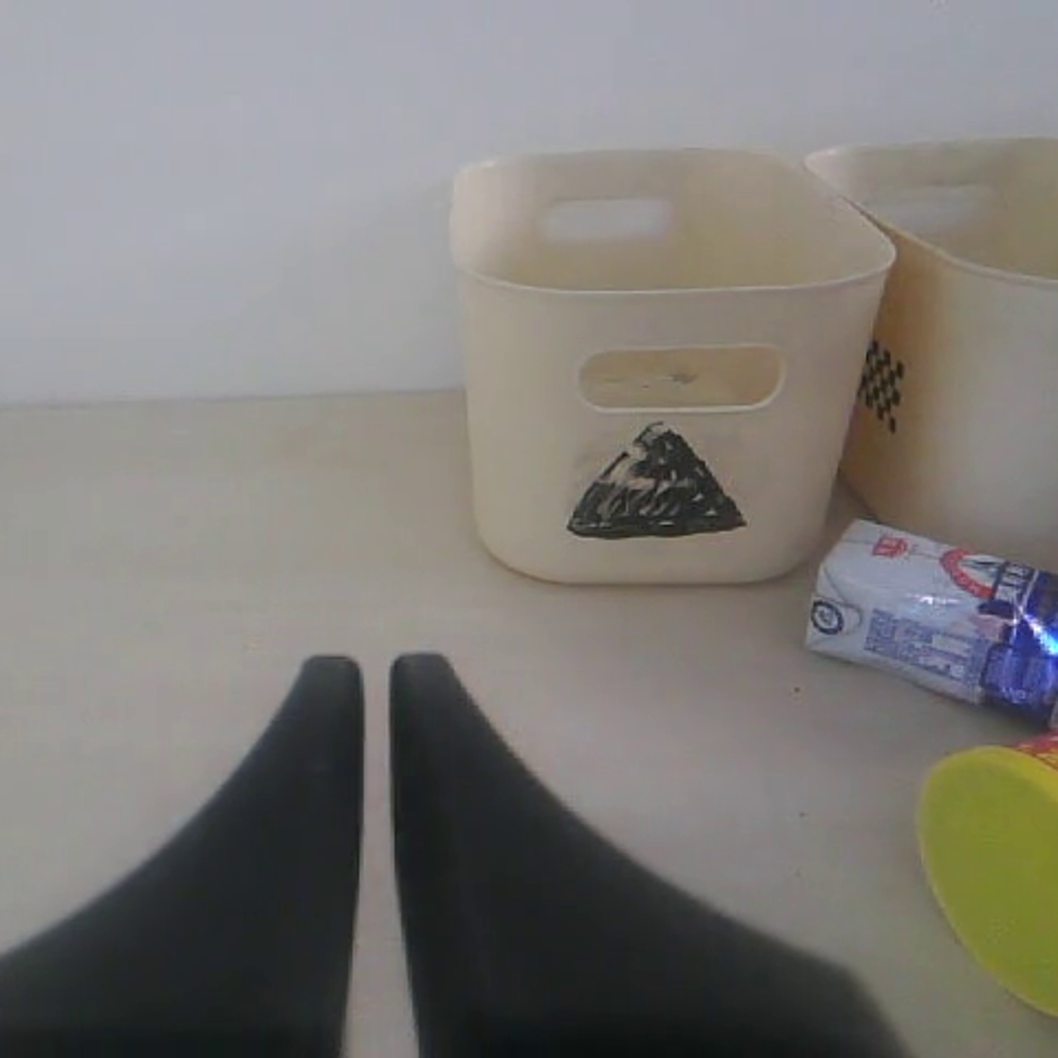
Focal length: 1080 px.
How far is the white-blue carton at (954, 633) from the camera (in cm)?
39.0
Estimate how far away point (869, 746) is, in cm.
38.8
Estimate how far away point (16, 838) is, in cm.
36.5
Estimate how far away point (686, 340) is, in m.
0.403
